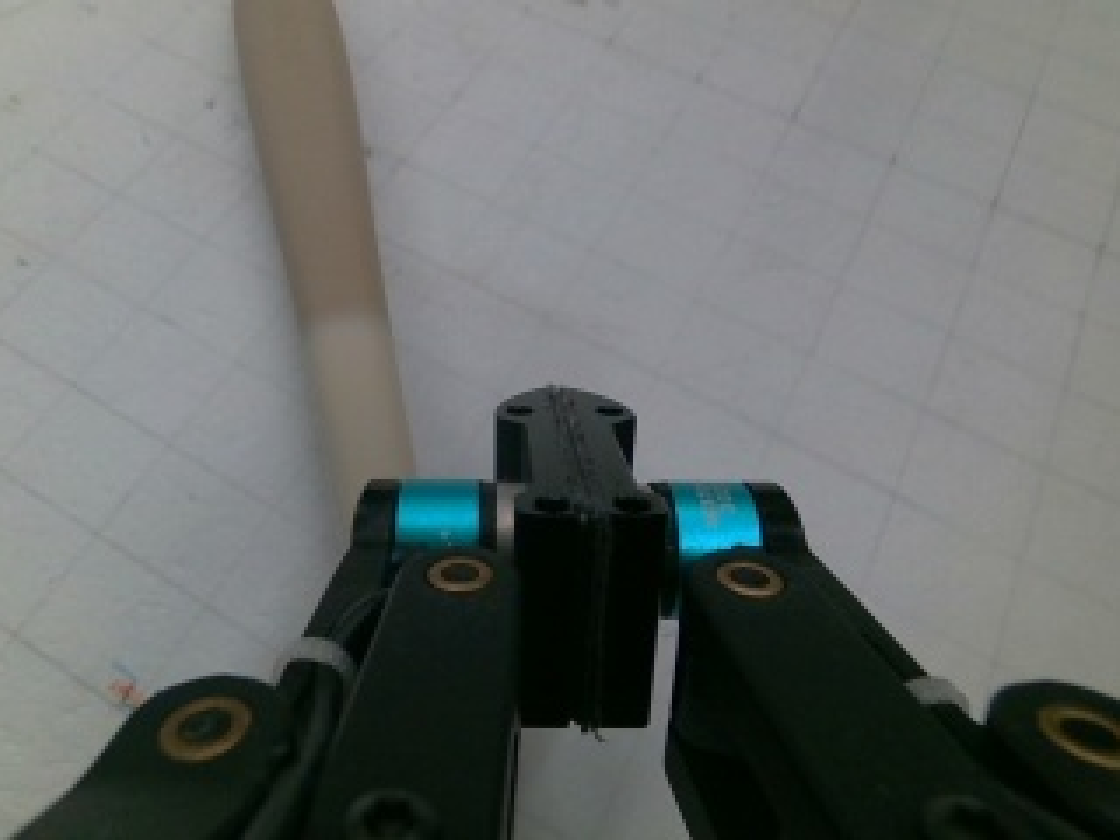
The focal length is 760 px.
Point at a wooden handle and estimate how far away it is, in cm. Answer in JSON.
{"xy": [288, 36], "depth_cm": 17.2}
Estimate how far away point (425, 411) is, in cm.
14.4
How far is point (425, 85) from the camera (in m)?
0.179
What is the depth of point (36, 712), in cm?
12.0
